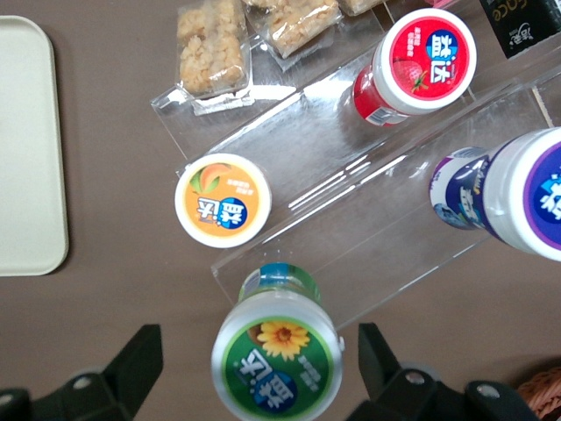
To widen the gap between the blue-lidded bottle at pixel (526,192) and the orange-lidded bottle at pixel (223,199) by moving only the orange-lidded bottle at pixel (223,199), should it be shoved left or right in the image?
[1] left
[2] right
1
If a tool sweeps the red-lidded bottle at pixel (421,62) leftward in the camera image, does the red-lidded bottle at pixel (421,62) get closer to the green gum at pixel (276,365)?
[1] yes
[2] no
1
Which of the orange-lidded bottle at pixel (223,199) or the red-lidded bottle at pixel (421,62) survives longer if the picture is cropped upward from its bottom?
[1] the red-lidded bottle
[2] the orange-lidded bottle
1
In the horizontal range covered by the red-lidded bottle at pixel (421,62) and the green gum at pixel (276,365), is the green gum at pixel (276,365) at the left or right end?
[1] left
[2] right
1
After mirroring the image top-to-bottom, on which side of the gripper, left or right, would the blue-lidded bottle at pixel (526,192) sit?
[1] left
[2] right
2
